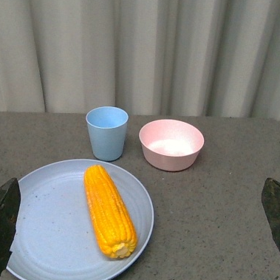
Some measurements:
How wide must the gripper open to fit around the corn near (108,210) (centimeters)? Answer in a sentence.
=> The corn near (108,210) is approximately 5 centimetres in width.
